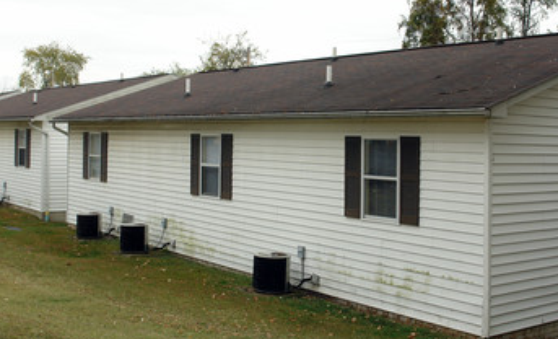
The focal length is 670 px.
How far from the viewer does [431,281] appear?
9.55 m

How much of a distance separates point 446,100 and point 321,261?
145 inches

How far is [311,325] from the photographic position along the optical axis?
990 cm

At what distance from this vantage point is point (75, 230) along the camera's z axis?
18.9 metres

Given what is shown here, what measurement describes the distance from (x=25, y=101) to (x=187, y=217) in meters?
15.5

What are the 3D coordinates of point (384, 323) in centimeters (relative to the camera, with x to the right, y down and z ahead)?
(157, 229, 995)

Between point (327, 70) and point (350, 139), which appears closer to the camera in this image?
point (350, 139)

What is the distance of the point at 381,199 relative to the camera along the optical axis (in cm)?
1036

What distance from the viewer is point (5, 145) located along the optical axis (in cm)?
2378

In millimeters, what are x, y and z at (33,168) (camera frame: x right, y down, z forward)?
(-7885, -23, 21772)

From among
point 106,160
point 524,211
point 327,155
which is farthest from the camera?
point 106,160

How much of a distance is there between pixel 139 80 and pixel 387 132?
50.4 ft

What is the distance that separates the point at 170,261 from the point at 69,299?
4.31 meters

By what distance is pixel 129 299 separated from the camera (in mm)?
11028

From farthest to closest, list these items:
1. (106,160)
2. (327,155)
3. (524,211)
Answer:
(106,160)
(327,155)
(524,211)

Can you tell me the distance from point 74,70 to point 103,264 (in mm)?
65787

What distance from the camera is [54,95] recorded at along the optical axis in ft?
86.6

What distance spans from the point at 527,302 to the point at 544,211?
1332 millimetres

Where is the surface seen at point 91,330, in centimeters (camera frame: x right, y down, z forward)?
(-221, 190, 799)

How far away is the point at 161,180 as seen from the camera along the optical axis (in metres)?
15.6

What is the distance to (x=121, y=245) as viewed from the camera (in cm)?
1554

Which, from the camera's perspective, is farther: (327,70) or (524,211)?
(327,70)

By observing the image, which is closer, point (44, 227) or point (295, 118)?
point (295, 118)
